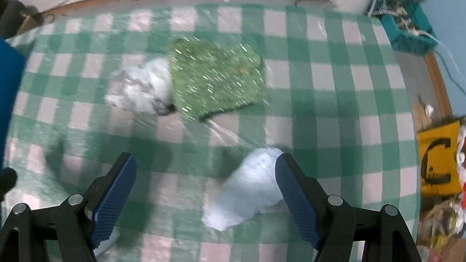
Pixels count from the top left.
The width across the sparkly green cloth at (x=212, y=80) works out to 71 mm.
Measured from the camera, the sparkly green cloth at (x=212, y=80) is 217 mm away.
